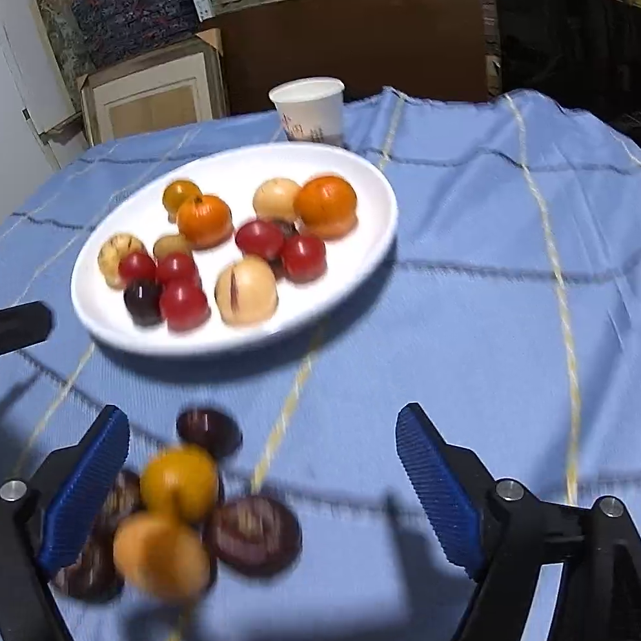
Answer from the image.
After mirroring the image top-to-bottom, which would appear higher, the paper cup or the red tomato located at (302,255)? The red tomato
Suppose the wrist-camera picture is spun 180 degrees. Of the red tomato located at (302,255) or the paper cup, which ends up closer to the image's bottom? The paper cup
